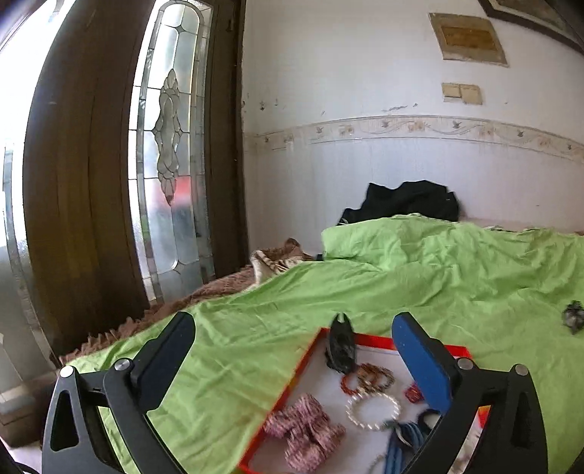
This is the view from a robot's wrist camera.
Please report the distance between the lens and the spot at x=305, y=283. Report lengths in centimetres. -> approx. 57.6 centimetres
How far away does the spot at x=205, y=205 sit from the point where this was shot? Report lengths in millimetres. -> approx. 986 millimetres
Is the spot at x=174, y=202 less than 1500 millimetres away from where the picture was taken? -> yes
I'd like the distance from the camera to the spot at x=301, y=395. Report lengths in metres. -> approx. 0.250 metres
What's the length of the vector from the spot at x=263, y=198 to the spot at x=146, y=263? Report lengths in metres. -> approx. 0.678 metres
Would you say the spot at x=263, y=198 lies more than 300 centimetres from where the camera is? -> no
